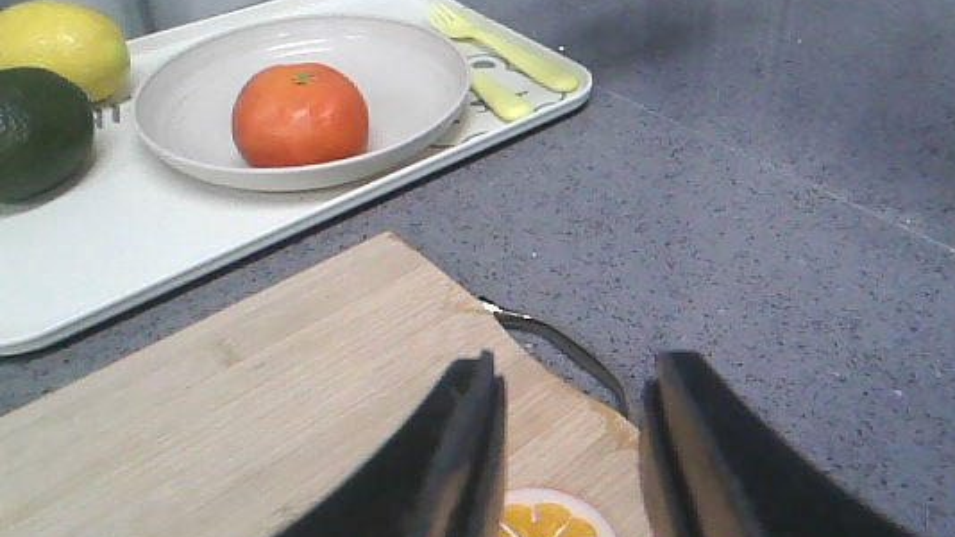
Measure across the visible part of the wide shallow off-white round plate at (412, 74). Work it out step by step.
True size ≈ 19.2 cm
Edges: (136, 120), (467, 87)
Size in pixels = √((467 − 136)² + (120 − 87)²) = 333 px
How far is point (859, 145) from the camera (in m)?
0.535
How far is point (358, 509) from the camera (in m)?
0.080
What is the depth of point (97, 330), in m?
0.406
